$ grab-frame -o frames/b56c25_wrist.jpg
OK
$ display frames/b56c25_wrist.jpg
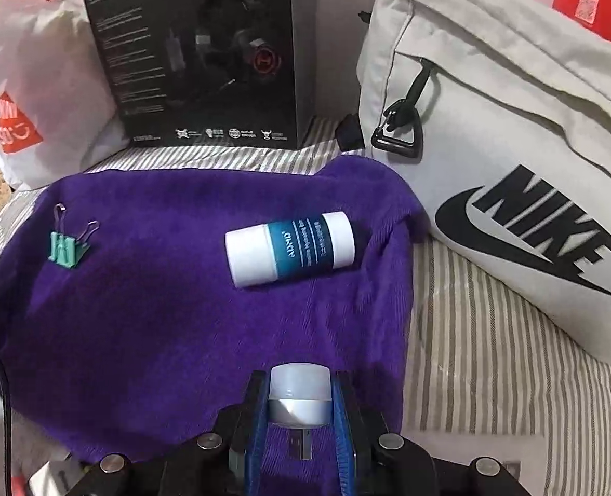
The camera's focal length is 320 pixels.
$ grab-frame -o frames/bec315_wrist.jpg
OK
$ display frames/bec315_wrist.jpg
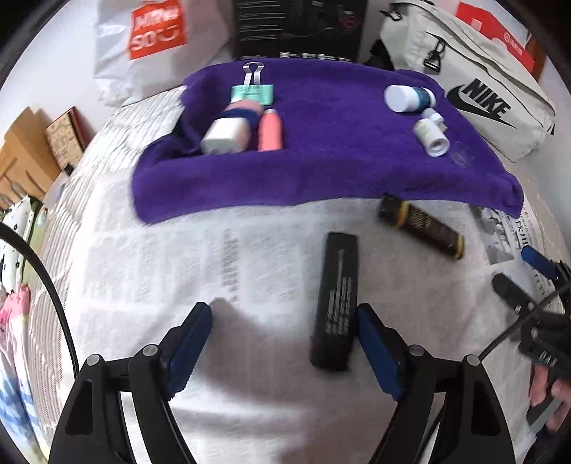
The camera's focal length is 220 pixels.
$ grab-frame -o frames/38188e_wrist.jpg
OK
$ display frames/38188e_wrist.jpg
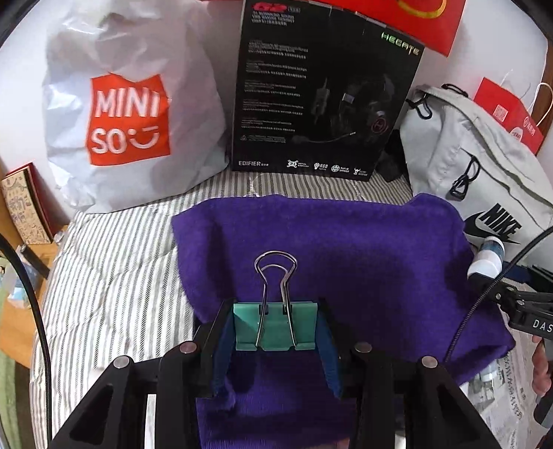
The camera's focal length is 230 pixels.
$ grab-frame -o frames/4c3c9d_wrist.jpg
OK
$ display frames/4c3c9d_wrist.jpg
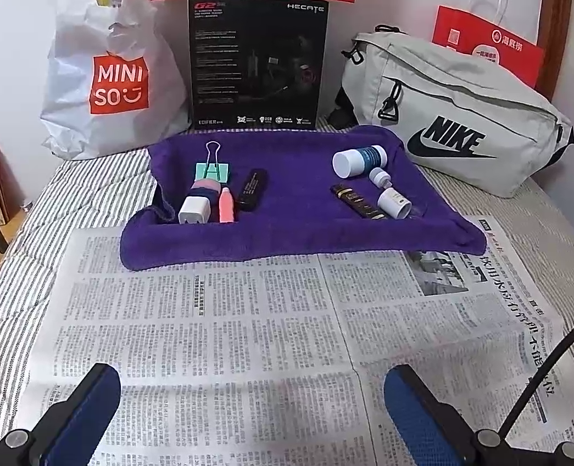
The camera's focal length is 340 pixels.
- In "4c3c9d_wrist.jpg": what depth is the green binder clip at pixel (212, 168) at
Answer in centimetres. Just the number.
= 41.6
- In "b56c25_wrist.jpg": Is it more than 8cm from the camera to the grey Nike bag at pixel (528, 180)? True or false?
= True.
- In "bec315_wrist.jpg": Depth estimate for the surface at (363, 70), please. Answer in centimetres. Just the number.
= 20.8
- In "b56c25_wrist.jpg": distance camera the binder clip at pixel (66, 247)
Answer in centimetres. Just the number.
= 21.8
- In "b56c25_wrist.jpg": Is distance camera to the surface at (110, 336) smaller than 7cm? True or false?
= False.
